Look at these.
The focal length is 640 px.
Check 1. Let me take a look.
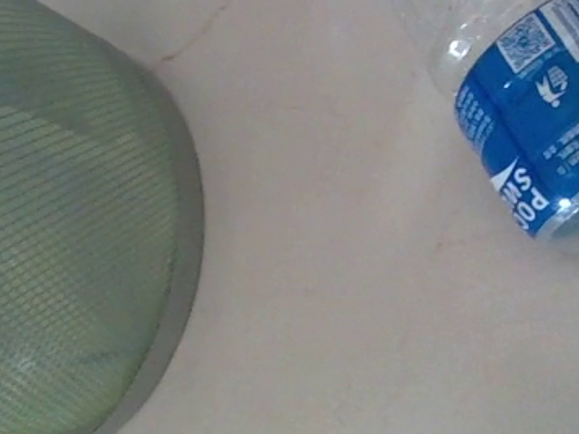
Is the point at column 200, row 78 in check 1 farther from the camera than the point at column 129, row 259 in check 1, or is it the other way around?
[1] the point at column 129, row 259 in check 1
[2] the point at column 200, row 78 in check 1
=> 2
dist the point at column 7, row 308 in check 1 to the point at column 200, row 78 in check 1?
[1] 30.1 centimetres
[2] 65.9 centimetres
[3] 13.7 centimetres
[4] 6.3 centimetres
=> 3
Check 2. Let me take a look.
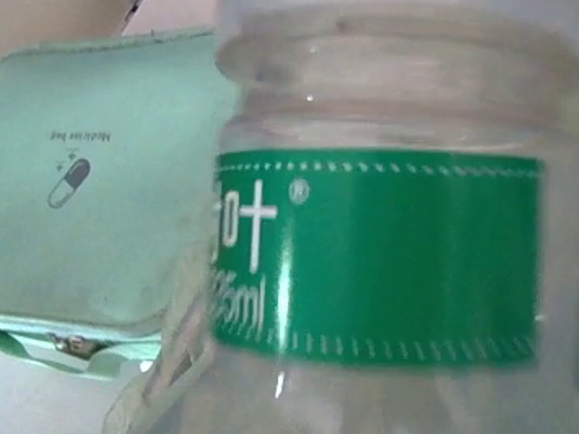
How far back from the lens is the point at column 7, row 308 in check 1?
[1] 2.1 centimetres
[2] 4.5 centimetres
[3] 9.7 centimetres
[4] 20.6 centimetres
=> 4
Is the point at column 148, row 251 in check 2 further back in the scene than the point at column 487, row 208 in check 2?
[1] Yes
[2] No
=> 1
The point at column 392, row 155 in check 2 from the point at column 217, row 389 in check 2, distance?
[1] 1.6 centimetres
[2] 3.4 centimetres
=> 2
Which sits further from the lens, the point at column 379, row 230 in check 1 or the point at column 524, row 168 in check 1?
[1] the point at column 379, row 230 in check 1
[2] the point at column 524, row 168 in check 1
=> 1
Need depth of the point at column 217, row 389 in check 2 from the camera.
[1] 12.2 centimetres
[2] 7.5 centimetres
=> 2
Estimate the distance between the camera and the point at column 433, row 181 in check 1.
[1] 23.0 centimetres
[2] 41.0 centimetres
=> 1
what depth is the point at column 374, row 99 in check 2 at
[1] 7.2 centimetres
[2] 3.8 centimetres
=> 1
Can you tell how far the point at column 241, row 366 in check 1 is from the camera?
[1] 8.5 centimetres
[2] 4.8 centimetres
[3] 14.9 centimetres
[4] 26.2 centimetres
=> 4
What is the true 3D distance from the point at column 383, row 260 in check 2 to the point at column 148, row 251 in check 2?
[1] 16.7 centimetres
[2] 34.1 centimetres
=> 2
